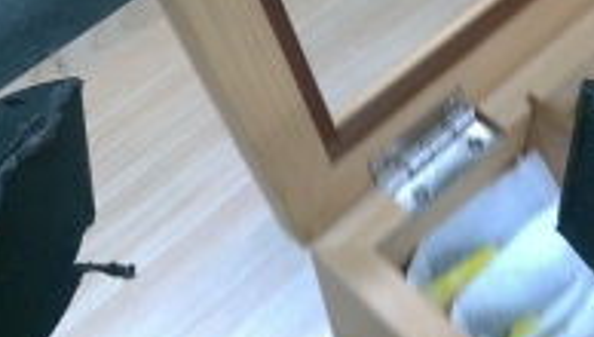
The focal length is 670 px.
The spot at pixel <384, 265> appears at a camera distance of 176 millimeters.
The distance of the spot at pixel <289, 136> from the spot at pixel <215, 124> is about 147 millimeters.
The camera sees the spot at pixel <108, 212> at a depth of 289 millimeters.
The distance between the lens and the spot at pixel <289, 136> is 166 millimeters.
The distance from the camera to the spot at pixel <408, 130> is 190 millimeters.
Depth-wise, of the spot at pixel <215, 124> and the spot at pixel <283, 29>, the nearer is the spot at pixel <283, 29>.
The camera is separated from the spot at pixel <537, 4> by 203 millimeters.
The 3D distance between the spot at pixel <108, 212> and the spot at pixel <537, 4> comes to 191 millimeters.
